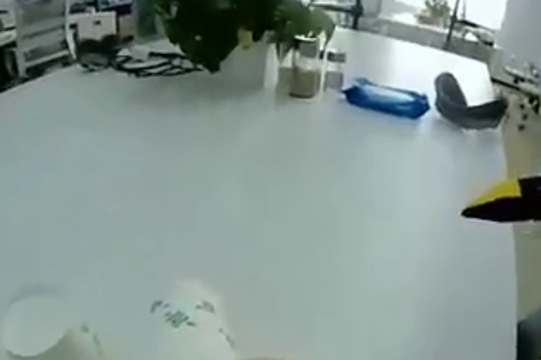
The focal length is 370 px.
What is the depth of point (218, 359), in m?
0.189
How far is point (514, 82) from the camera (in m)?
3.861
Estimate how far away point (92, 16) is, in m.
2.268
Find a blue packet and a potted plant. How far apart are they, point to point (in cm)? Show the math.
Blue packet: at (367, 96), depth ≈ 71.3 cm
Potted plant: at (216, 9), depth ≈ 56.2 cm
Gap in the image plane ≈ 30.4 cm
Depth gap = 71.3 - 56.2 = 15.1 cm
Straight-line distance = sqrt(gap in the image plane^2 + depth gap^2) = sqrt(30.4^2 + 15.1^2) = 33.9 cm
